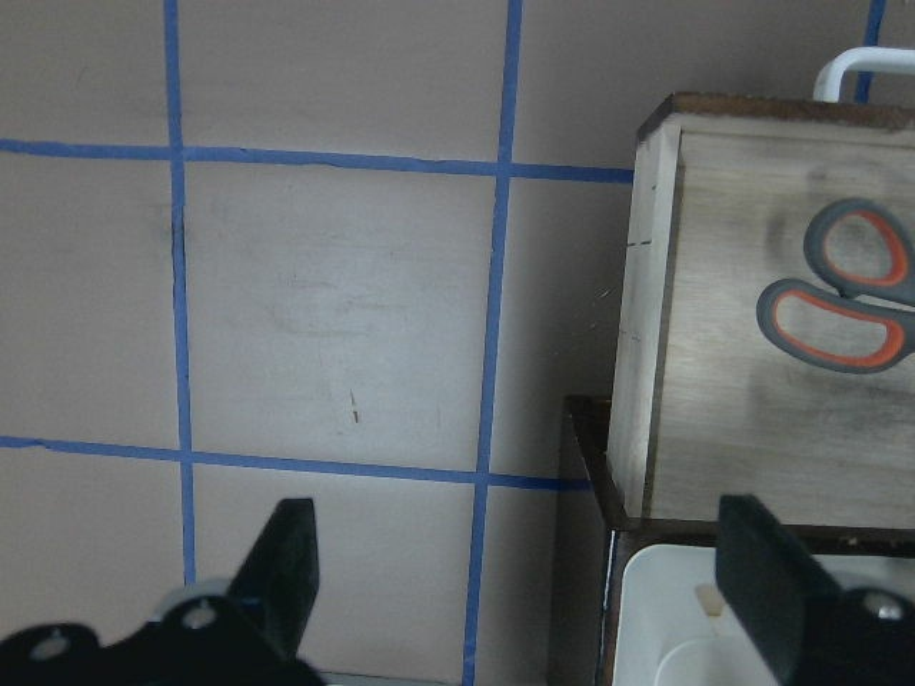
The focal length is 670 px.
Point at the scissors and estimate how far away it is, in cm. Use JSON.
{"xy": [894, 286], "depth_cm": 36.2}
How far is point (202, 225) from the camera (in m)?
0.50
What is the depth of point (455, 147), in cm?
47.7
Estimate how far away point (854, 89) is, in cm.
45.4
